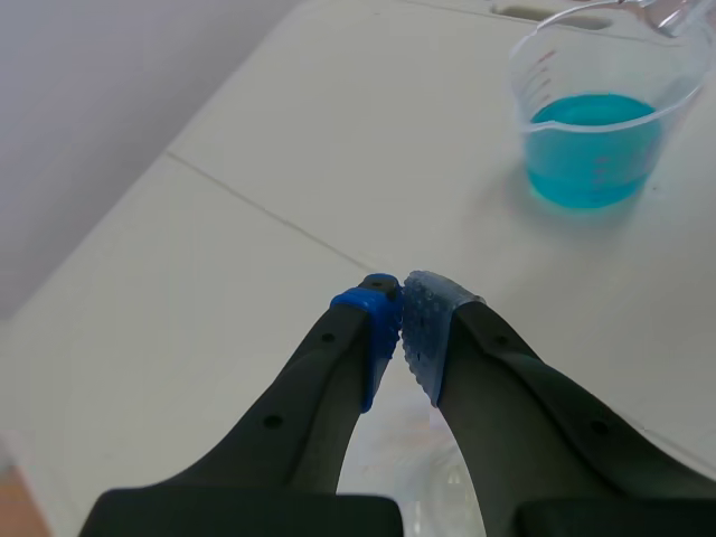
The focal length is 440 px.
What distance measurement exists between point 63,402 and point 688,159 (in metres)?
0.493

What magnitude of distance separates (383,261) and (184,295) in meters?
0.173

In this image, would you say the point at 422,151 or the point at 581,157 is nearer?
the point at 581,157

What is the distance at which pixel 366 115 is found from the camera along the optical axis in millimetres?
393

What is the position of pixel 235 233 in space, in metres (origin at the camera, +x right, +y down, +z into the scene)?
(-0.109, -0.038, 0.380)

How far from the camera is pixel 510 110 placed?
1.123ft

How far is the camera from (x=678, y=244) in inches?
10.10

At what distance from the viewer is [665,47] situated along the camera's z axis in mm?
250

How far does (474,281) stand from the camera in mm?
289

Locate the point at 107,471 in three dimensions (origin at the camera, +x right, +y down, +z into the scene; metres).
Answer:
(-0.183, 0.140, 0.314)

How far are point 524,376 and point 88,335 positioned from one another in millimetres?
407

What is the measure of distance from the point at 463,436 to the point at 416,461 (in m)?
0.167

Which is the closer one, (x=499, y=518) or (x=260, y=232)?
(x=499, y=518)

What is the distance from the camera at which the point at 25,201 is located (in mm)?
497

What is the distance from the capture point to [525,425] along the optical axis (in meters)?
0.074

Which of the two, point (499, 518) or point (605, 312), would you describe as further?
point (605, 312)

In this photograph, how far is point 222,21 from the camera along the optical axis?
1.877 feet
